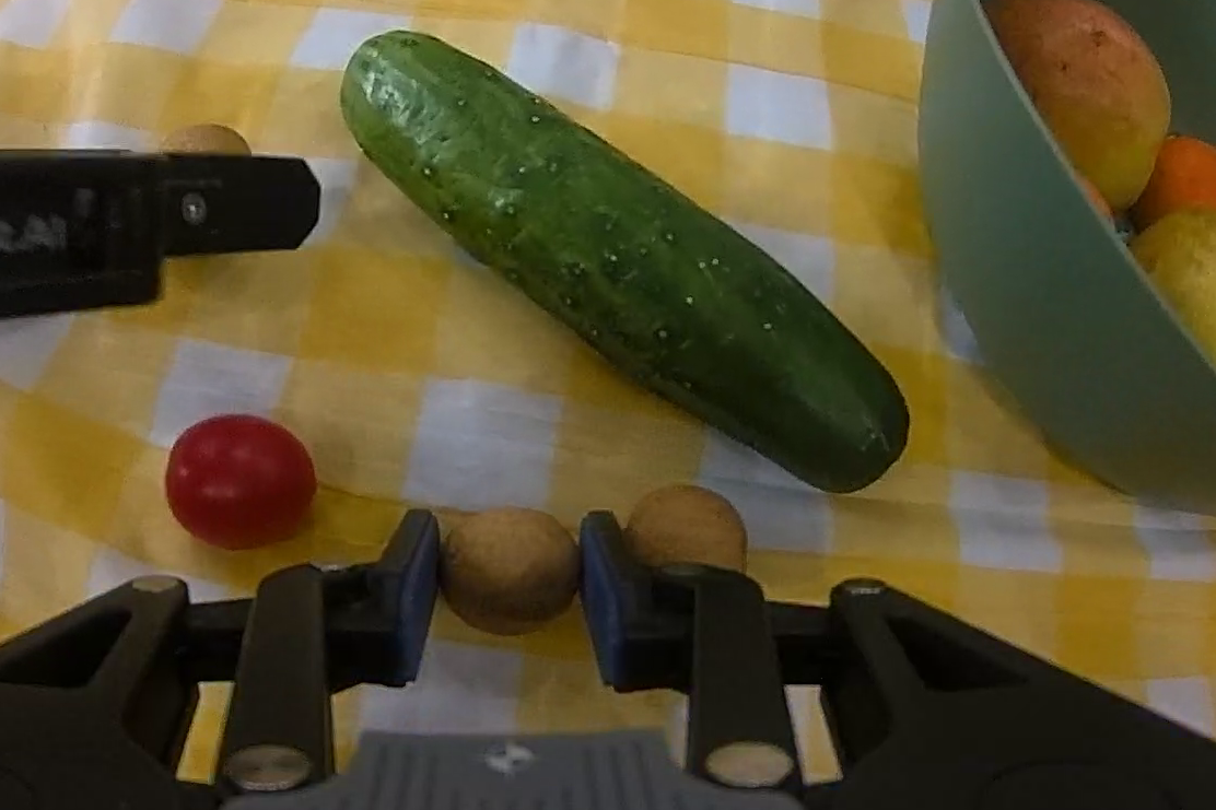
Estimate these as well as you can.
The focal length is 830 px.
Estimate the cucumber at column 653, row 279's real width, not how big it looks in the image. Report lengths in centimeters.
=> My estimate is 4 centimeters.
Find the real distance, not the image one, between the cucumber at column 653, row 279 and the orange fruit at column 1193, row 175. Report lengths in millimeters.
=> Around 177 millimeters, point to point.
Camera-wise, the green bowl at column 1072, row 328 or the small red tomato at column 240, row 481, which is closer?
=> the green bowl
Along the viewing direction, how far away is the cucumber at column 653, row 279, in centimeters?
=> Maybe 15 centimeters.
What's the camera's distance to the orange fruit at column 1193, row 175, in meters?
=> About 0.17 meters.
